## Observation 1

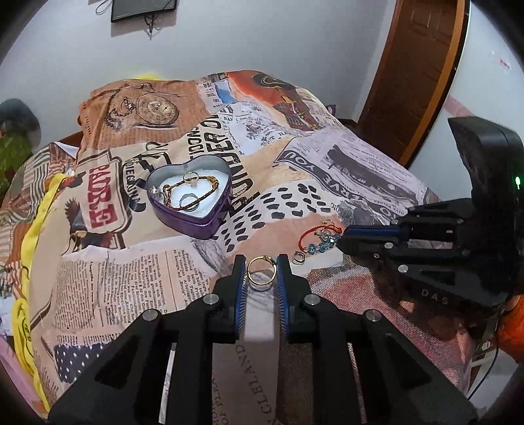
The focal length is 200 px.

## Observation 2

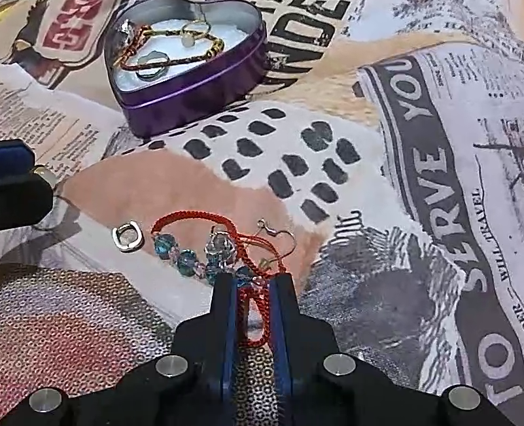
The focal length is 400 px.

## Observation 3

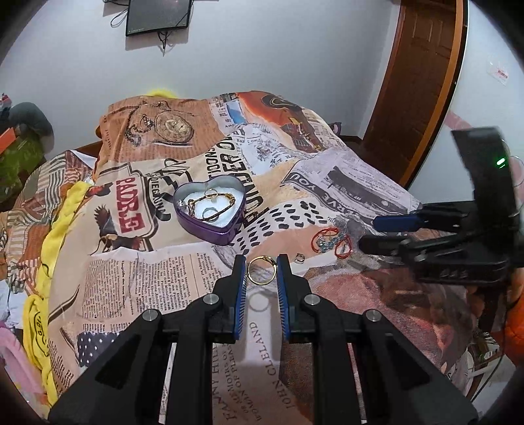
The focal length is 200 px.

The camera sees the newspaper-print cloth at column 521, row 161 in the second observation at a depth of 16.4 cm.
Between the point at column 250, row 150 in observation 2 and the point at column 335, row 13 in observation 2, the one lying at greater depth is the point at column 335, row 13 in observation 2.
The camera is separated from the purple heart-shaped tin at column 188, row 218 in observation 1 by 18.3 cm.
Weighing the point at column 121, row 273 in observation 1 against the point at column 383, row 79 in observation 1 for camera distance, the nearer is the point at column 121, row 273 in observation 1.
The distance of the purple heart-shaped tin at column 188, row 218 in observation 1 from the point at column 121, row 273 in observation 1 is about 9.1 cm.
